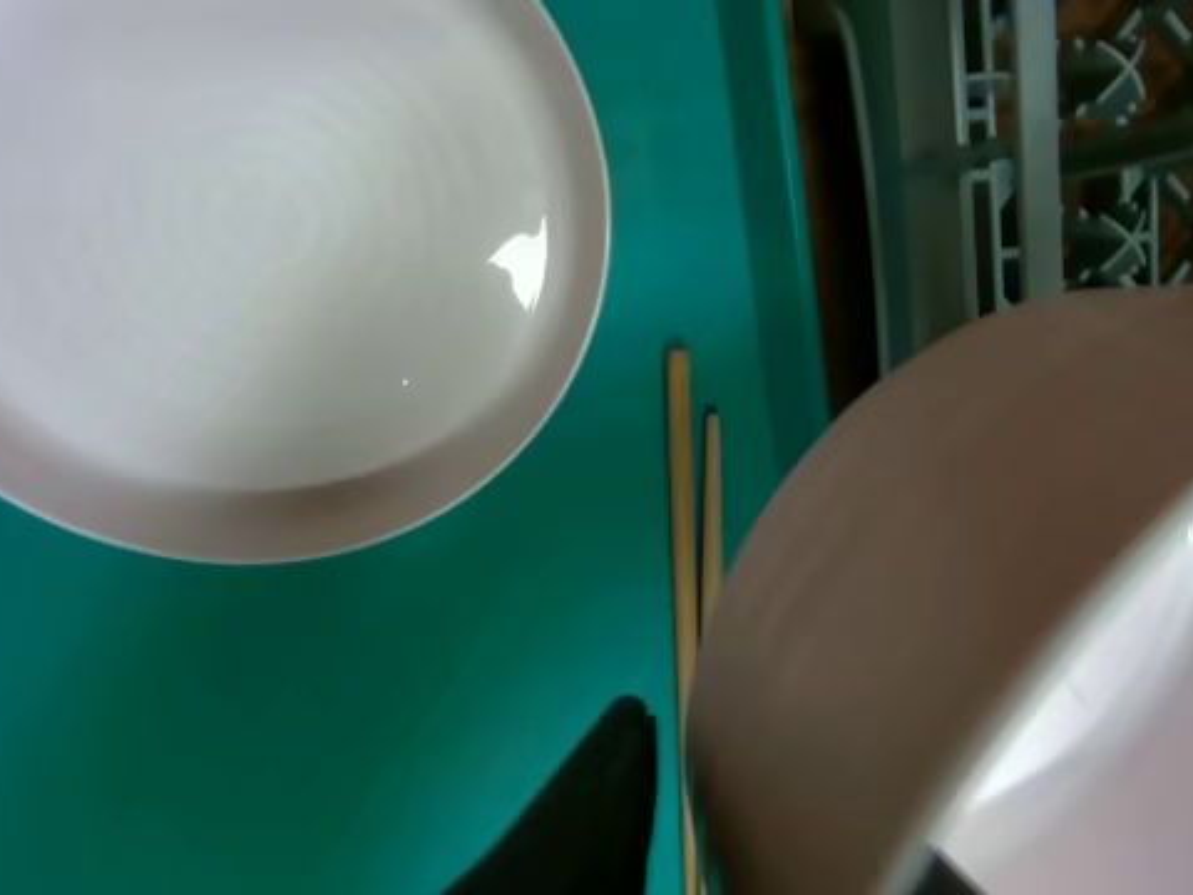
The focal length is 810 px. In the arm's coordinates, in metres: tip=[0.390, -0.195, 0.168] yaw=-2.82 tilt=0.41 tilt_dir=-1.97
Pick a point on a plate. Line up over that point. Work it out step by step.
Plate: at (267, 190)
Spot straight below the gripper: (571, 475)
Offset right in the picture ≈ -0.081 m
Offset up in the picture ≈ 0.084 m
Picture right, in the arm's axes = (cos(yaw), sin(yaw)) = (cos(-2.82), sin(-2.82)) = (-0.949, -0.316)
Picture up, in the arm's axes = (-sin(yaw), cos(yaw)) = (0.316, -0.949)
Move = offset right * picture right + offset up * picture up = -0.081 * (-0.949, -0.316) + 0.084 * (0.316, -0.949) = (0.103, -0.054) m
Target = tip + move = (0.390, -0.195) + (0.103, -0.054) = (0.493, -0.249) m
Length of the move = sqrt(0.103^2 + (-0.054)^2) = 0.116 m
Lined up before moving (within 0.02 m)? 0.116 >= 0.02, so no
